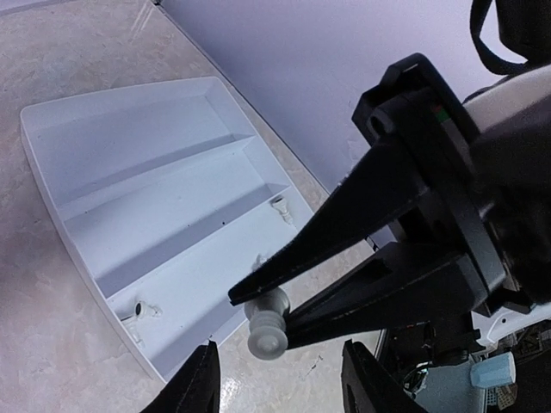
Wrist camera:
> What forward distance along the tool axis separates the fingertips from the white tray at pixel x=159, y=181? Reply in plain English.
The forward offset of the white tray at pixel x=159, y=181 from the gripper's fingertips along the tool axis is 22.1 centimetres.
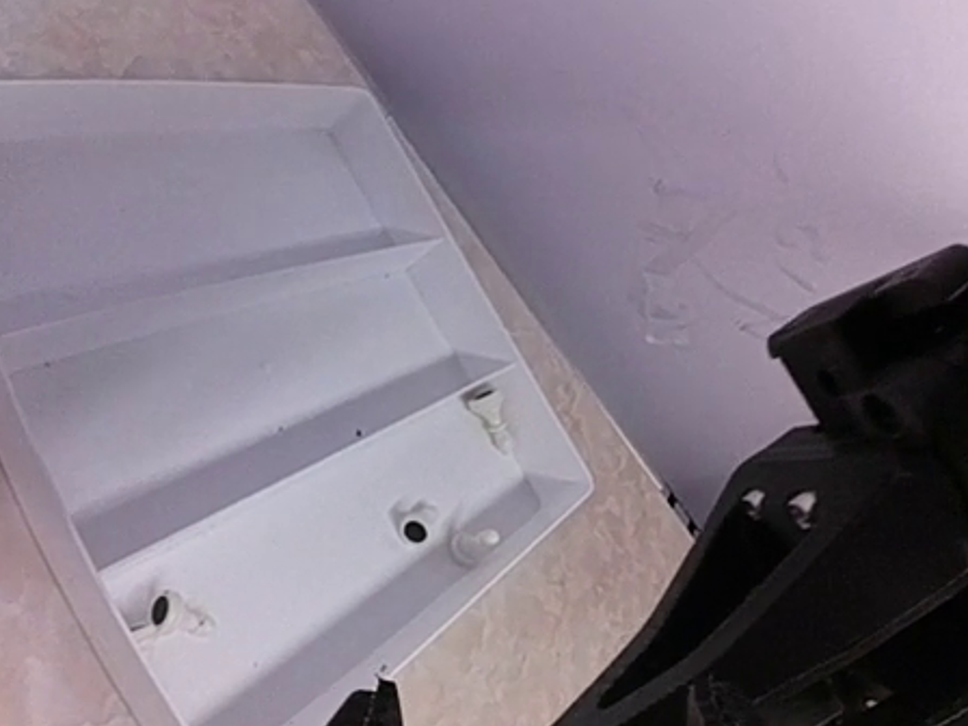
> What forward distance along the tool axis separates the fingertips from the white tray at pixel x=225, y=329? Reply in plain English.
The forward offset of the white tray at pixel x=225, y=329 from the gripper's fingertips along the tool axis is 22.2 centimetres.
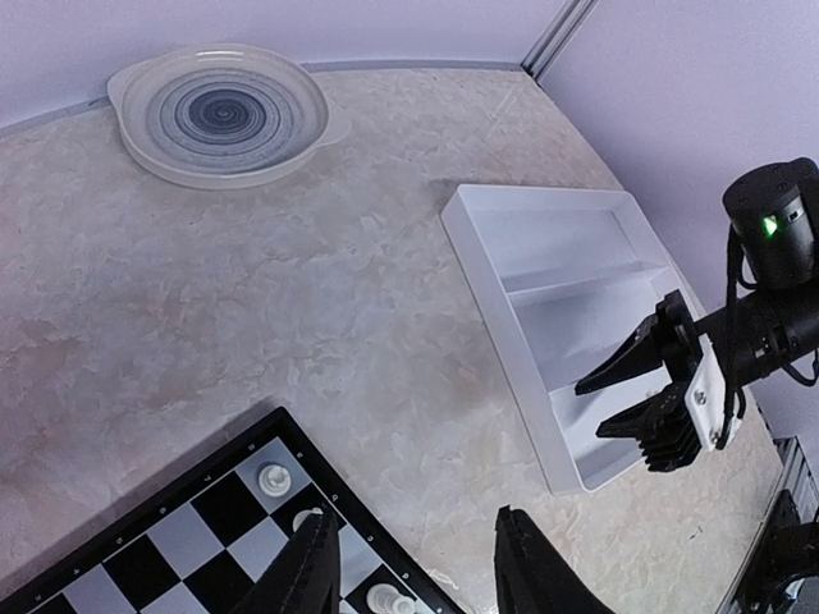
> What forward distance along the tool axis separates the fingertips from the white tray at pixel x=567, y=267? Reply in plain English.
The forward offset of the white tray at pixel x=567, y=267 from the gripper's fingertips along the tool axis is 34.2 centimetres.
